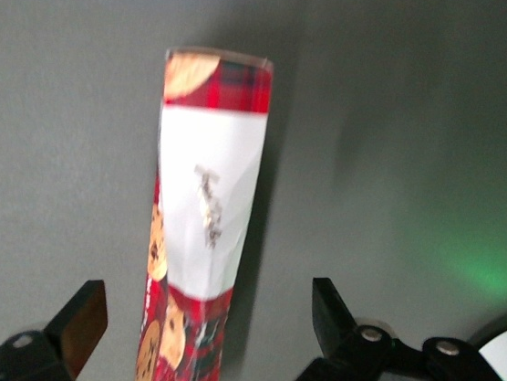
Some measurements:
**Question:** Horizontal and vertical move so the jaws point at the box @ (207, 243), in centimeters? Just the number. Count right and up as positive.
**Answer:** +0, +3

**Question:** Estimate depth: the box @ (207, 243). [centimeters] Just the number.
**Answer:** 13

